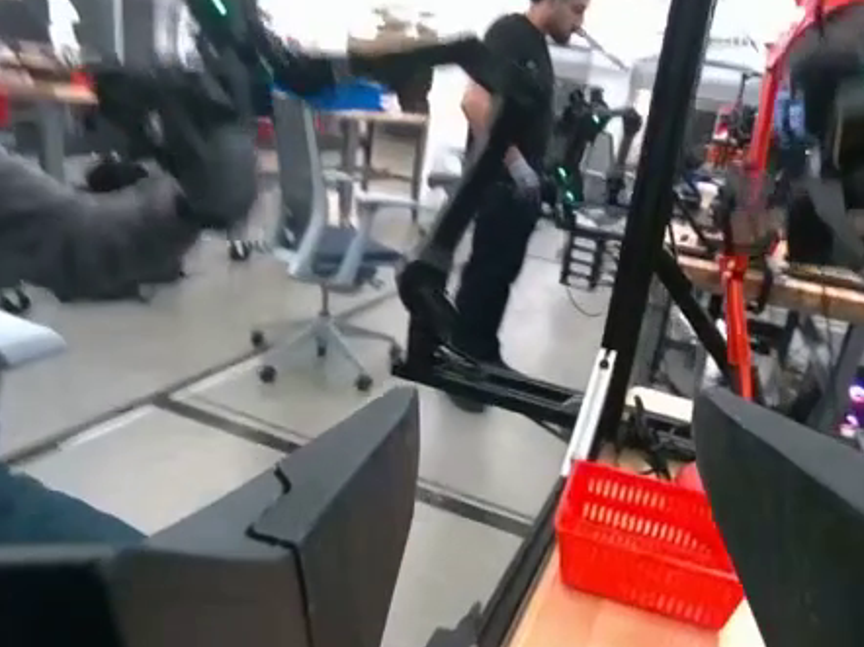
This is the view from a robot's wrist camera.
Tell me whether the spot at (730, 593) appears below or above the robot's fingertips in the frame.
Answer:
below
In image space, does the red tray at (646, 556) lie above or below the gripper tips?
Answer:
below
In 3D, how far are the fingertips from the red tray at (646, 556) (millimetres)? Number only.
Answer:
399
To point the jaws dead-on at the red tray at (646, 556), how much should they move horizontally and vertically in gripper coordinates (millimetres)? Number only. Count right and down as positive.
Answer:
(92, 277)
